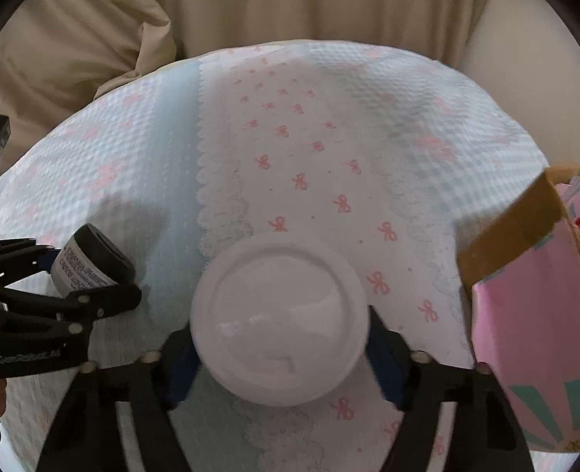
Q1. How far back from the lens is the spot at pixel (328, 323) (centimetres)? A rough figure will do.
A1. 9

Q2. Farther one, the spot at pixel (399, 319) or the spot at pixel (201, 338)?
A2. spot at pixel (399, 319)

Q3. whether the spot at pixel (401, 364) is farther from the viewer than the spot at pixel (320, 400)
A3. nope

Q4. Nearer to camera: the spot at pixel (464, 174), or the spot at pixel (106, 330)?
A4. spot at pixel (106, 330)

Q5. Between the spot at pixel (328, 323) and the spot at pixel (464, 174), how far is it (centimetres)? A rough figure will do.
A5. 20

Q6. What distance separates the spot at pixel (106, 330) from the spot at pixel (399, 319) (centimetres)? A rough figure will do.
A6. 19

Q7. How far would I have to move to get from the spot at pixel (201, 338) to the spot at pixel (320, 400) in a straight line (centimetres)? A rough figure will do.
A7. 7

